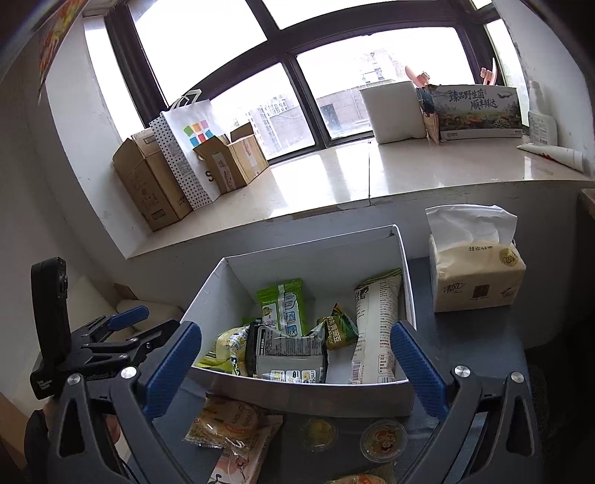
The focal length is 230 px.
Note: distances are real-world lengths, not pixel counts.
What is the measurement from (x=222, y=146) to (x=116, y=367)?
2.386 ft

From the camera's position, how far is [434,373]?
0.209 feet

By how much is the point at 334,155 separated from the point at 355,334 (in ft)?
1.84

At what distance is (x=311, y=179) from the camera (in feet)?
1.73

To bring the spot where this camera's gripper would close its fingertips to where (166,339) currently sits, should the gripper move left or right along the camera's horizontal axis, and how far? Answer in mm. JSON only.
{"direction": "left", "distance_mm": 110}

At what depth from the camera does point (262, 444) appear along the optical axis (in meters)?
0.19

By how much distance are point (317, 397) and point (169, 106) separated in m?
1.31

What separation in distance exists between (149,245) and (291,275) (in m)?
0.62

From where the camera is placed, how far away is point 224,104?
0.81 meters

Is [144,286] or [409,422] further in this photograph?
[144,286]

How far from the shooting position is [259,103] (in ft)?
2.59

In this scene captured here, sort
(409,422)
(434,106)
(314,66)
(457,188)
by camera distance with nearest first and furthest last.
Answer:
(409,422)
(457,188)
(434,106)
(314,66)

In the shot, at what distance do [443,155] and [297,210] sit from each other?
0.34 meters

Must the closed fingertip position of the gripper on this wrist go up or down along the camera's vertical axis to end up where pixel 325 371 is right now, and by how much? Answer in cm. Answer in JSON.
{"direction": "down", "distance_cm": 10.0}

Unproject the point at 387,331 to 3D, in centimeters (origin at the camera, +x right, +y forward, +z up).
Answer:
(10.8, 23.7, -8.5)

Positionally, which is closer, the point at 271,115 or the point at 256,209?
the point at 256,209

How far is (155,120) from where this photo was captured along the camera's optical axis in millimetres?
590

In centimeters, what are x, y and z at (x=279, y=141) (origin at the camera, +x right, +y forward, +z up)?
(-5.6, 88.1, 49.0)

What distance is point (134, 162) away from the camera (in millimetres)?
652

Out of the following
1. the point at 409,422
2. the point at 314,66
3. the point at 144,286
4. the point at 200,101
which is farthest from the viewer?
the point at 144,286

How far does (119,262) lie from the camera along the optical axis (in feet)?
2.65

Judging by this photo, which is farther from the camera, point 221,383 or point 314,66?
point 314,66

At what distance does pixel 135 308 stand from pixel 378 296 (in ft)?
1.03

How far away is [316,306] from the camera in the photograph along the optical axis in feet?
1.23

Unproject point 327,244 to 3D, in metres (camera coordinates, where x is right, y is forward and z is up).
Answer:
(0.048, 0.316, 0.019)

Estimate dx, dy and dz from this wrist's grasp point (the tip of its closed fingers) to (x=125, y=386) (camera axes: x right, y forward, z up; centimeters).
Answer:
(-5.8, -7.6, -0.7)

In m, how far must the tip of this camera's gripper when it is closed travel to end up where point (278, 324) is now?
0.21
